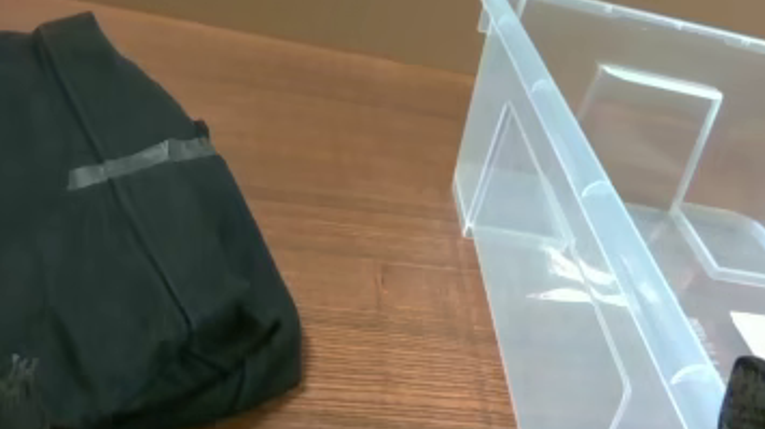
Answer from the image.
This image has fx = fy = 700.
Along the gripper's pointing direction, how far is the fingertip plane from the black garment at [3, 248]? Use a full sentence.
The along-axis distance from the fingertips to the black garment at [3, 248] works out to 160 mm.
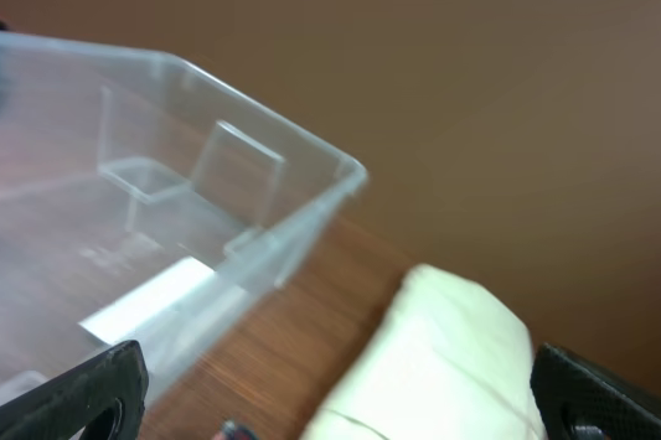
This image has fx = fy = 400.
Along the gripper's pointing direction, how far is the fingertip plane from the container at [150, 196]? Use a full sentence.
The along-axis distance from the fingertips to the container at [150, 196] works out to 332 mm.
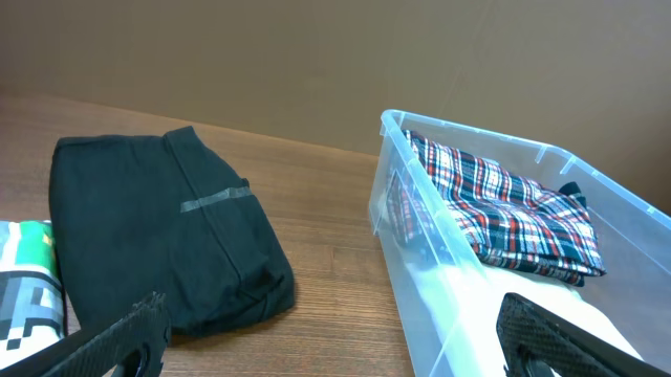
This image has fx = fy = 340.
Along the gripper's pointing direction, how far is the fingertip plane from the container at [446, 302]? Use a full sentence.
The along-axis distance from the fingertips to the container at [446, 302] works out to 101 mm.
